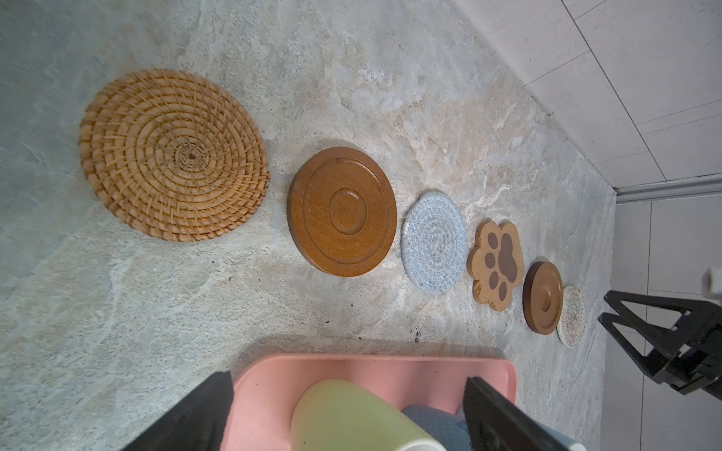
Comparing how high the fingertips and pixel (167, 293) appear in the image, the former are lower.
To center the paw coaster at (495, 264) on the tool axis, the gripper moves 20.6 cm right and 10.0 cm down.
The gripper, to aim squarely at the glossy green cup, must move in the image down.
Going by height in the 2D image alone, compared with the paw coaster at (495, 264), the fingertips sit lower.
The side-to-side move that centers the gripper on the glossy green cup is 0.3 cm left.
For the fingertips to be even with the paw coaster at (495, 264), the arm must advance 23.6 cm.
